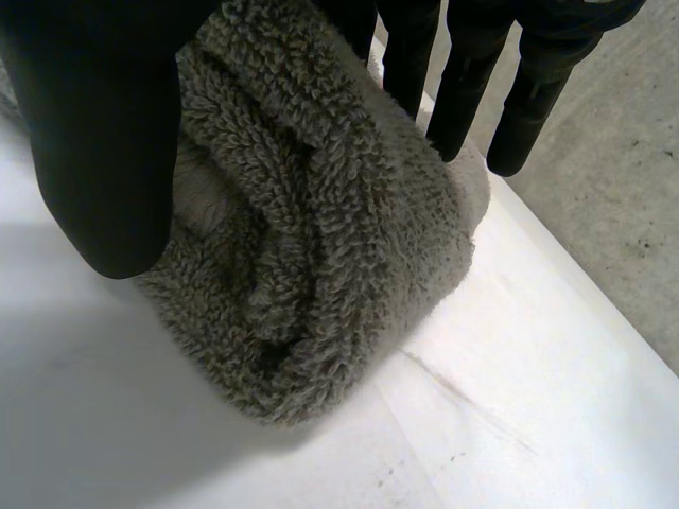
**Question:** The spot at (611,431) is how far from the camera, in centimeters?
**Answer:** Roughly 24.8 cm.

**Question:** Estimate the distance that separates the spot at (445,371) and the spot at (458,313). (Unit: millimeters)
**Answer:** approx 51 mm

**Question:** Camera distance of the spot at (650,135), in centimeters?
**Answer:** Roughly 53.2 cm from the viewpoint.

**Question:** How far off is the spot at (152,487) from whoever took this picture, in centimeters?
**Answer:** The camera is 9.0 cm from the spot at (152,487).

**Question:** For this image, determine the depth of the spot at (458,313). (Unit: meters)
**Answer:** I'd estimate 0.223 m.

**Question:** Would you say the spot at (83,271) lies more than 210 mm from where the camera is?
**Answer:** Nope.

